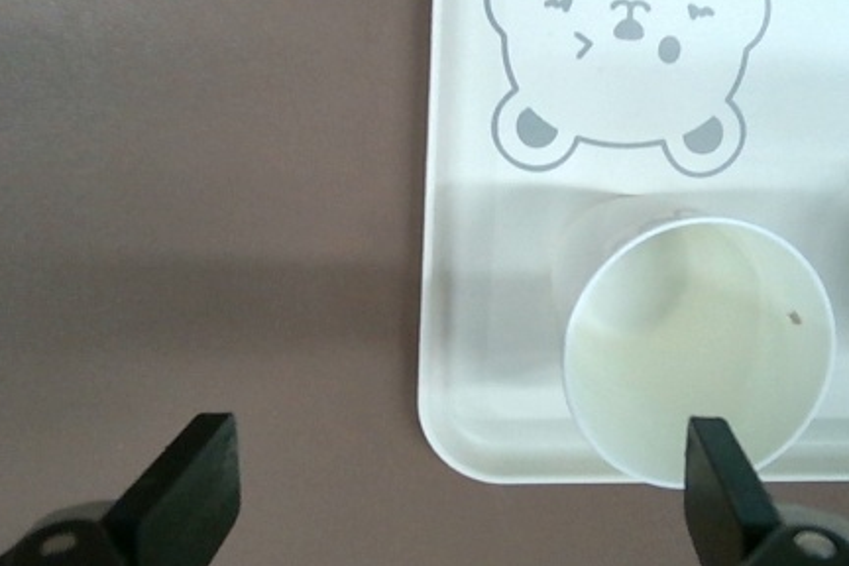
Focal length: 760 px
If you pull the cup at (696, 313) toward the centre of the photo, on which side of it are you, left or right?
left
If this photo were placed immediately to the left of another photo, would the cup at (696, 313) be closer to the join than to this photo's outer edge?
yes
